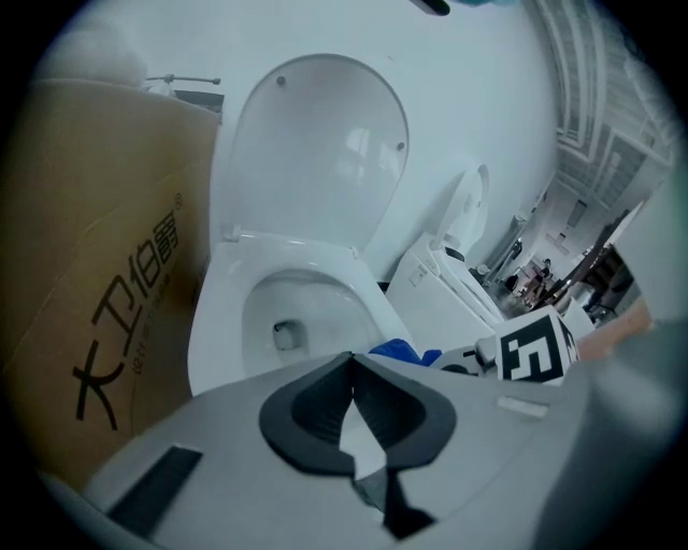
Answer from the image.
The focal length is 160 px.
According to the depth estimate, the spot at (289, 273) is 350 mm from the camera.
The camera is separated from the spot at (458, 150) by 608 mm.
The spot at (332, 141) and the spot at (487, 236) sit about 1827 mm from each other.
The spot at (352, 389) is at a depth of 98 mm.
